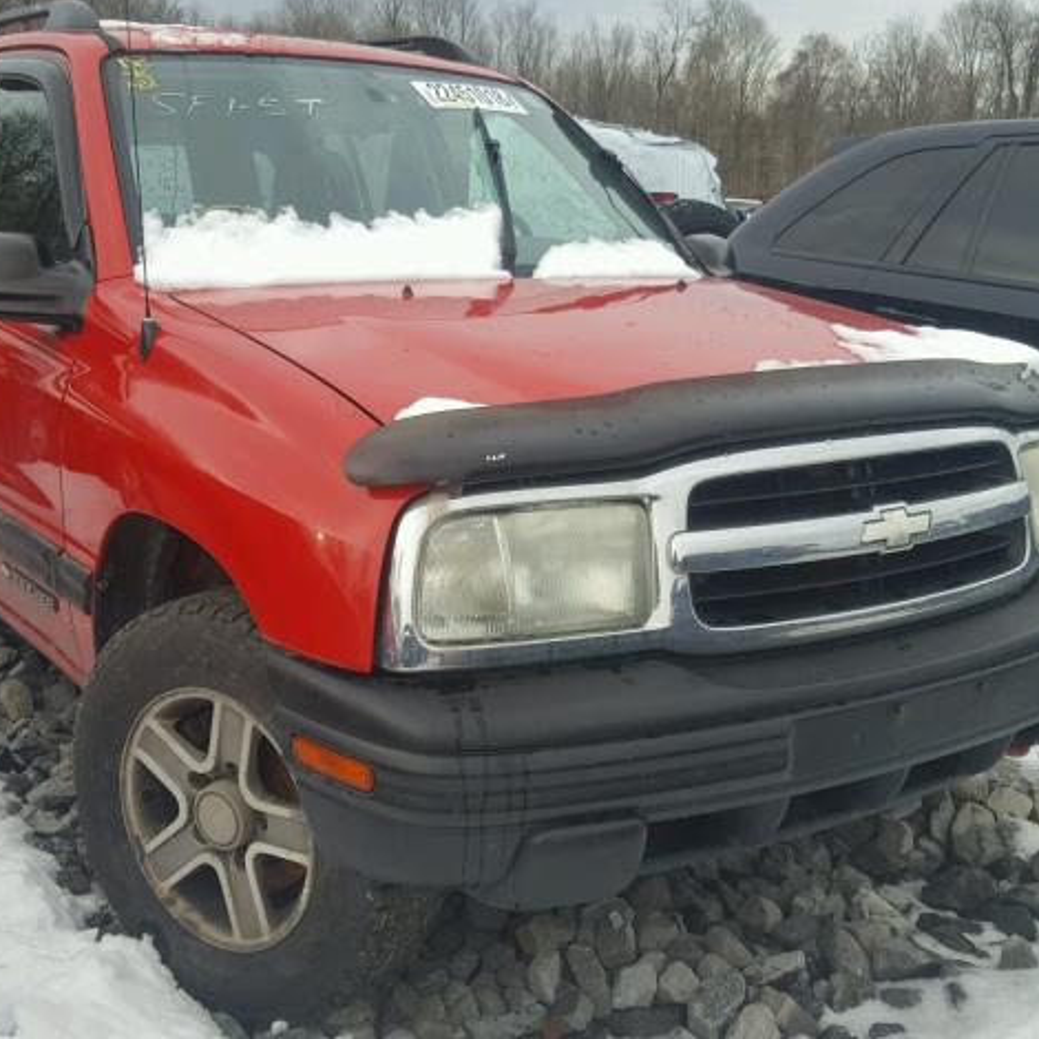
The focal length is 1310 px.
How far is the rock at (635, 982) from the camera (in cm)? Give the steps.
Opposite edges: (646, 955), (646, 1007)
True span: about 9.9 cm
Span in pixels = 1007 - 955 = 52 px
Distance = focal length * true span / span in pixels = 1310 * 9.9 / 52 = 249.4 cm
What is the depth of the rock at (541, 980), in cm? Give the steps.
Opposite edges: (544, 950), (544, 1004)
True span: about 10.3 cm
Span in pixels = 1004 - 950 = 54 px
Distance = focal length * true span / span in pixels = 1310 * 10.3 / 54 = 249.9 cm
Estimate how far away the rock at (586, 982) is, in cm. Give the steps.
Opposite edges: (570, 944), (607, 1010)
True span: about 14.7 cm
Span in pixels = sqrt((607 - 570)^2 + (1010 - 944)^2) = 76 px
Distance = focal length * true span / span in pixels = 1310 * 14.7 / 76 = 253.4 cm
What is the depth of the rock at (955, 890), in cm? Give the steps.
Opposite edges: (927, 882), (997, 896)
True span: about 15.8 cm
Span in pixels = sqrt((997 - 927)^2 + (896 - 882)^2) = 71 px
Distance = focal length * true span / span in pixels = 1310 * 15.8 / 71 = 291.5 cm
